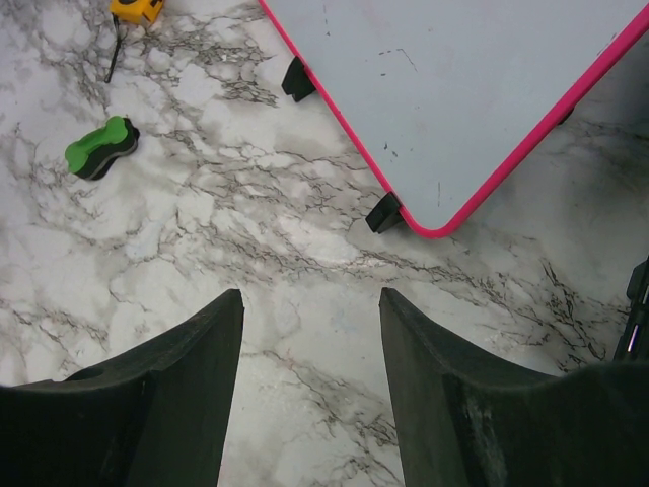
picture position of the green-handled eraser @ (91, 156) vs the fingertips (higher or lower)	higher
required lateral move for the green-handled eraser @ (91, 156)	left
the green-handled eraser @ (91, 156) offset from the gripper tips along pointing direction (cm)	24.1
